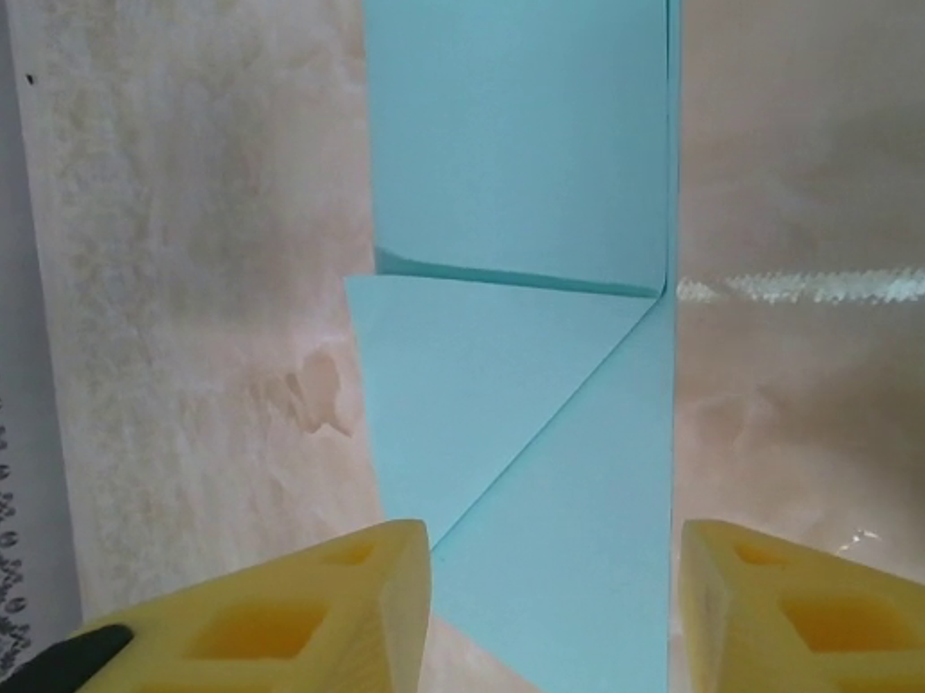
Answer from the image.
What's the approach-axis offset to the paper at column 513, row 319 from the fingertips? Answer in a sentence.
Ignoring sideways offset, the paper at column 513, row 319 is ahead of the fingertips along the gripper's pointing direction by 6.8 centimeters.
